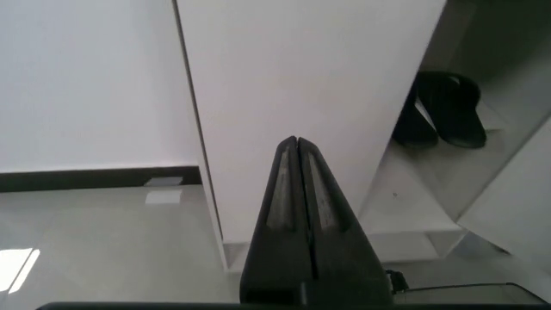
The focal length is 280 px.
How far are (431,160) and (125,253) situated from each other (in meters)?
0.79

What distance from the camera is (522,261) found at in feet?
2.40

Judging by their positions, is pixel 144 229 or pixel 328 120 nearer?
pixel 328 120

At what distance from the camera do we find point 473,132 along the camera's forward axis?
46.5 cm

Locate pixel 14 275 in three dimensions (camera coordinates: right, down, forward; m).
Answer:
(-0.584, 0.259, 0.622)

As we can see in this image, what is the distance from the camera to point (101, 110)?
635 millimetres

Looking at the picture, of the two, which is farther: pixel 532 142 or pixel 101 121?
pixel 101 121

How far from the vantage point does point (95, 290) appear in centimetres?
60.6

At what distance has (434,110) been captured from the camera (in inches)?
19.54

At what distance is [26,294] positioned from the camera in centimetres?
59.3

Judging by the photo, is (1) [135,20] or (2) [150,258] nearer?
(1) [135,20]

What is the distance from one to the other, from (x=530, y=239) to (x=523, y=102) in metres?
0.28

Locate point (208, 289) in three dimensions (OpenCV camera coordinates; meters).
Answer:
(-0.147, 0.292, 0.625)

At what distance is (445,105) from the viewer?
50.3 centimetres

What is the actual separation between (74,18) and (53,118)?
0.25 meters

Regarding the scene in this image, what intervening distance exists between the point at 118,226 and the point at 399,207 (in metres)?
0.69

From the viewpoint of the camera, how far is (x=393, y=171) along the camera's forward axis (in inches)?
27.76
